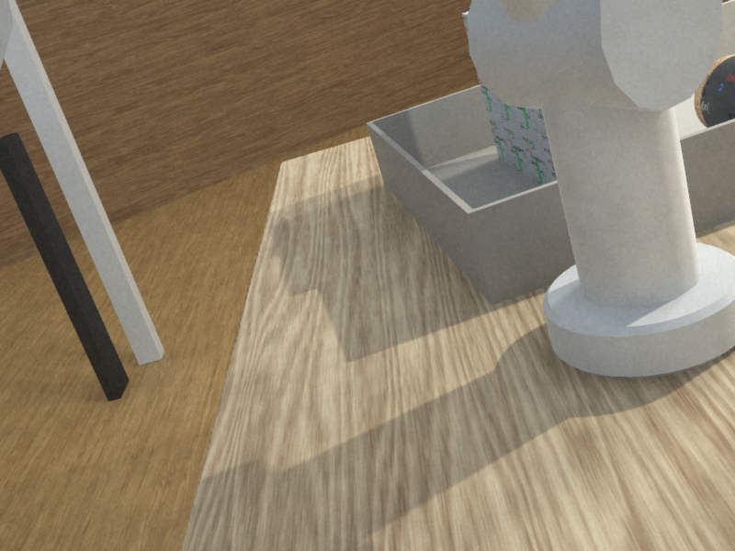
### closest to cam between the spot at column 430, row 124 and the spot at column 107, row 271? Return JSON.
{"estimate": "spot at column 430, row 124"}

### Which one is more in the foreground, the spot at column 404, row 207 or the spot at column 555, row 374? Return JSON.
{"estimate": "spot at column 555, row 374"}

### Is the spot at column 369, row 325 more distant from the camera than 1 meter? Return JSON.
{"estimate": false}

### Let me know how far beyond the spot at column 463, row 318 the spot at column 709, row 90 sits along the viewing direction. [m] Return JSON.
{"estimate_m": 0.131}

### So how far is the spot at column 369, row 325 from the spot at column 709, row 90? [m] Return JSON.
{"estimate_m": 0.377}

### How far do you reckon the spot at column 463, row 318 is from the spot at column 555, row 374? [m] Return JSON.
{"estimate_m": 0.120}

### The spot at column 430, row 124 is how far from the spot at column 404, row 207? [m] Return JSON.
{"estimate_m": 0.133}

